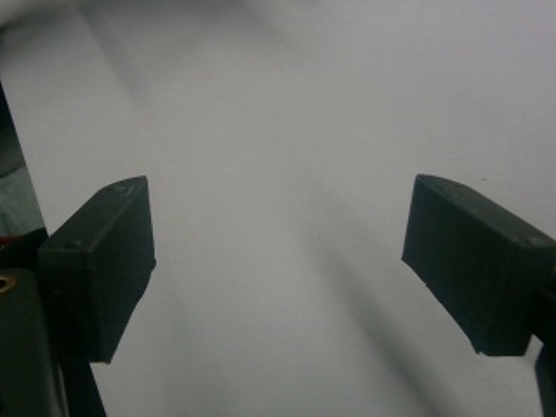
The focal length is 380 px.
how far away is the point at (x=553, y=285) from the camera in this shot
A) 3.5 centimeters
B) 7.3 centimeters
B

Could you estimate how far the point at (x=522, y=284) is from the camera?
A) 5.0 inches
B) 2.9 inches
B

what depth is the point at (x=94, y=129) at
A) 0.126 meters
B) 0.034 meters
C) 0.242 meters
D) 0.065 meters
C

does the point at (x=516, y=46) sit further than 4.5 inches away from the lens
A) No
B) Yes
B

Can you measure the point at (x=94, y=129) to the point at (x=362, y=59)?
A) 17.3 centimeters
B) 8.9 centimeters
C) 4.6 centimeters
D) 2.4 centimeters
A

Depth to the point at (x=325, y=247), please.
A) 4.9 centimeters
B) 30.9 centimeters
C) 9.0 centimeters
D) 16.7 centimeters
D

